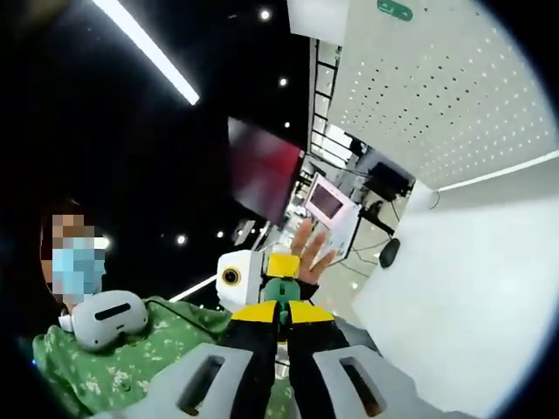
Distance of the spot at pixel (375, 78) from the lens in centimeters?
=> approximately 22 centimetres
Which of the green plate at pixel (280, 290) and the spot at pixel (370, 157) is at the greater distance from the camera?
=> the spot at pixel (370, 157)
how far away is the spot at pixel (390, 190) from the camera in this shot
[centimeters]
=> approximately 227 centimetres
